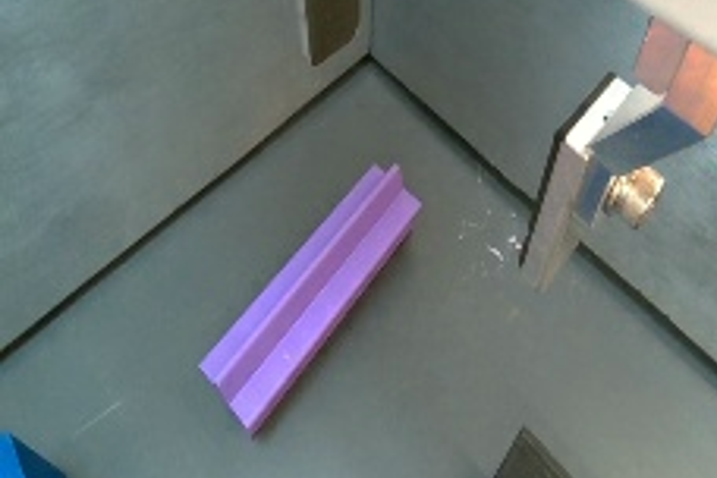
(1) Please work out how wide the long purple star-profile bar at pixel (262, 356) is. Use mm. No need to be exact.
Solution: ~43 mm
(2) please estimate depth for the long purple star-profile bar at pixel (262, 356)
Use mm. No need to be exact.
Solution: ~273 mm
